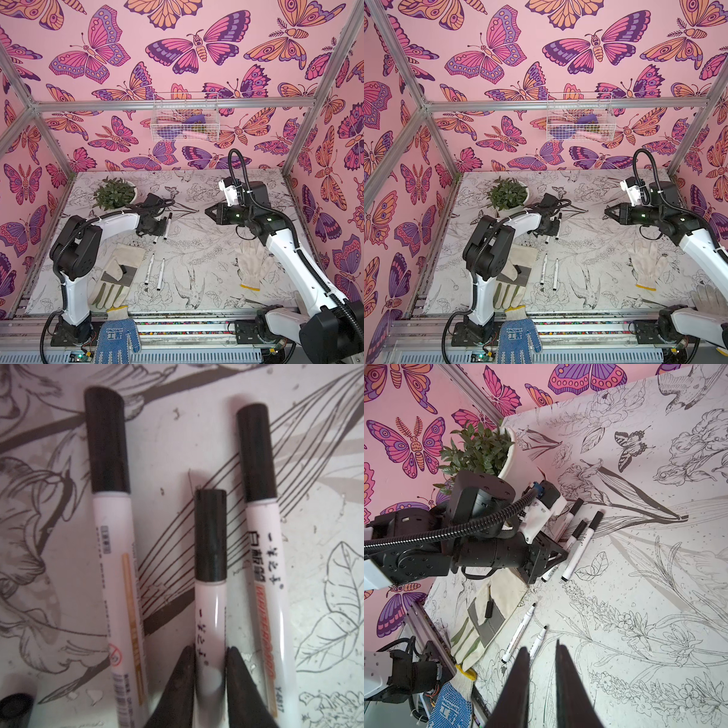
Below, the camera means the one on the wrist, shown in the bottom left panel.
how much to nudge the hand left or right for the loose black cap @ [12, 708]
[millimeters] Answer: Left by 81 mm
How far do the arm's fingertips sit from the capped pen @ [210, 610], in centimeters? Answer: 2.8 cm
